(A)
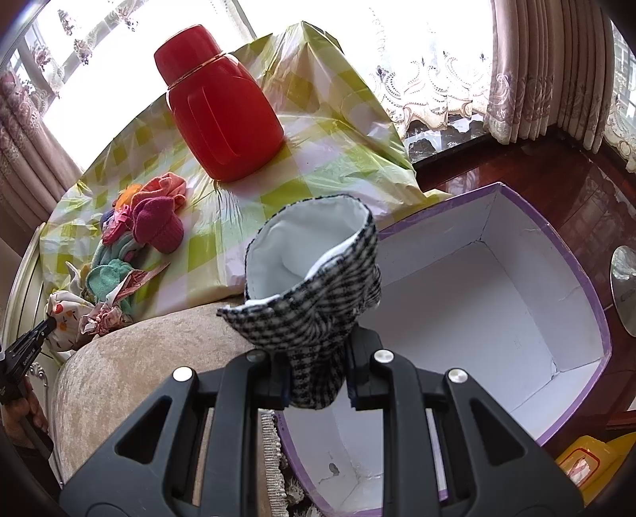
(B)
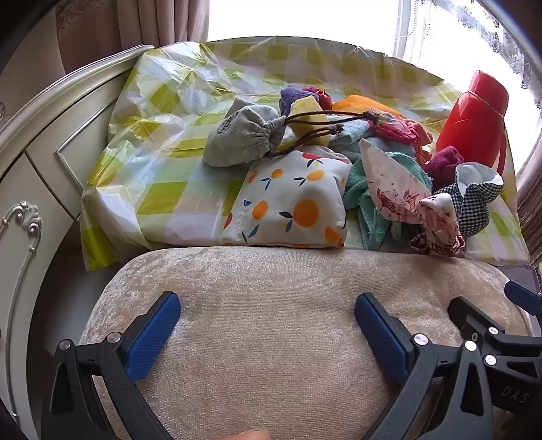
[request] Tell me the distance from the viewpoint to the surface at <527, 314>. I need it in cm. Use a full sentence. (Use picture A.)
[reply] The range from the camera to the surface at <527, 314> is 22.7cm.
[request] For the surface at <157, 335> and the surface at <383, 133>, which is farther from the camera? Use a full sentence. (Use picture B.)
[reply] Comparing the surface at <157, 335> with the surface at <383, 133>, the object at greater depth is the surface at <383, 133>.
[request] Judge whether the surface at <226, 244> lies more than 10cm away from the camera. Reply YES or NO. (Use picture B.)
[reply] YES.
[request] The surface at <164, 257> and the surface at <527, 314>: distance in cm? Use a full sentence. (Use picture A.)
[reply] The surface at <527, 314> lies at a distance from the surface at <164, 257> of about 49.7cm.
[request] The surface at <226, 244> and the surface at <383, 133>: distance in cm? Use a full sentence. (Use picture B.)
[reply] The distance separating the surface at <226, 244> and the surface at <383, 133> is roughly 22.2cm.
